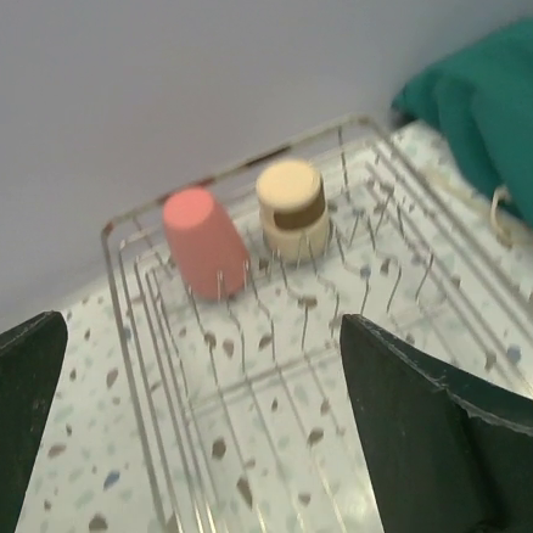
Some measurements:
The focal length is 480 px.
i need the depth for the salmon-pink cup
In mm, please. about 460 mm
